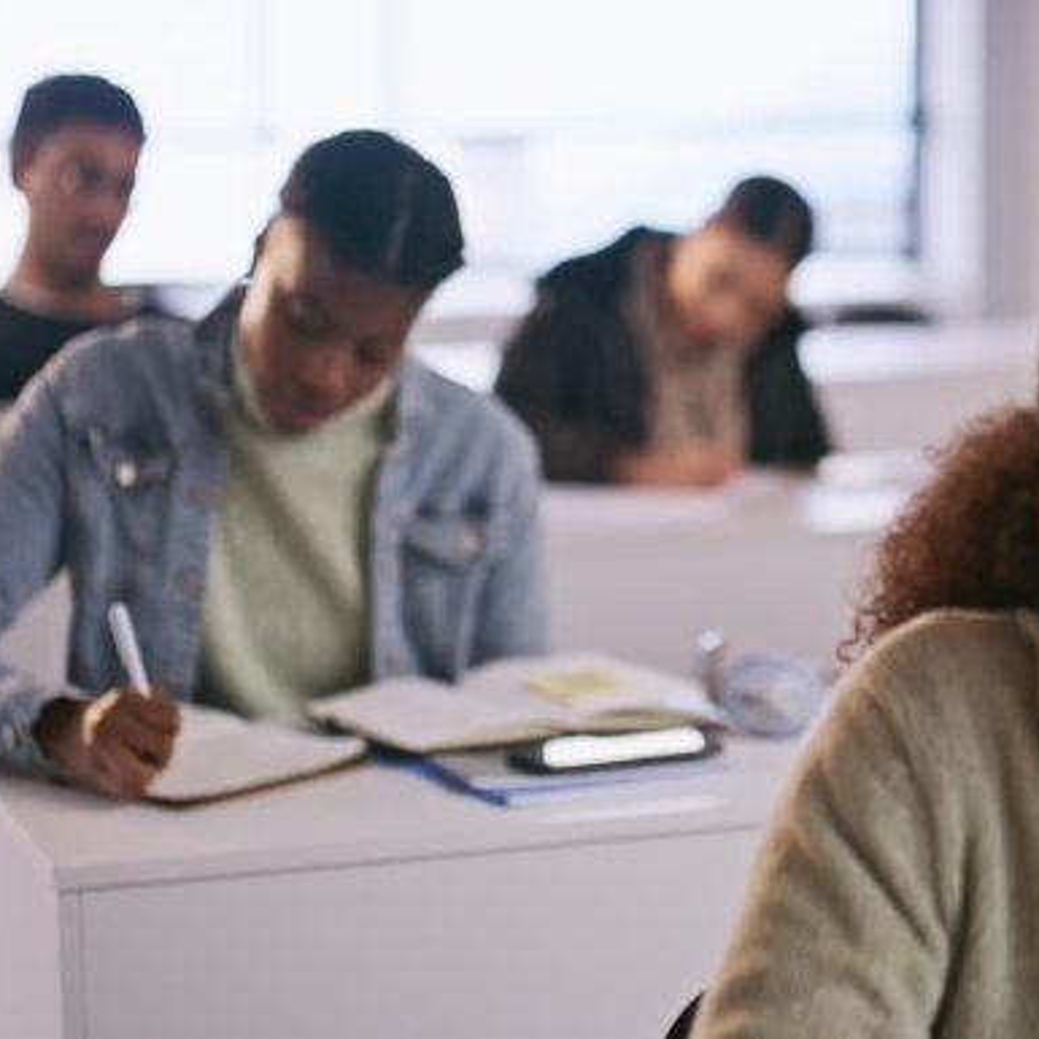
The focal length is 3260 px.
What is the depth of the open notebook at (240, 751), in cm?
279.1
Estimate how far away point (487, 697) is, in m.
2.949
